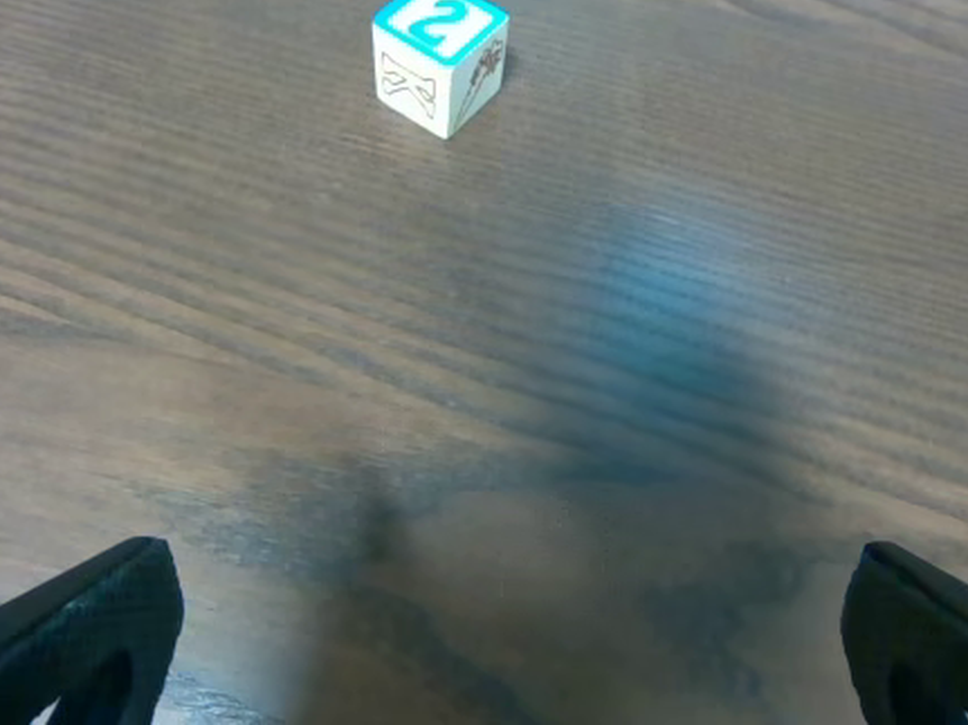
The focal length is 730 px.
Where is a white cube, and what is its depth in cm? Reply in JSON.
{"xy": [439, 30], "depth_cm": 20.6}
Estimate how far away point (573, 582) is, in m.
0.173
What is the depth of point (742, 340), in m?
0.207
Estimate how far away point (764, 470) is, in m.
0.190
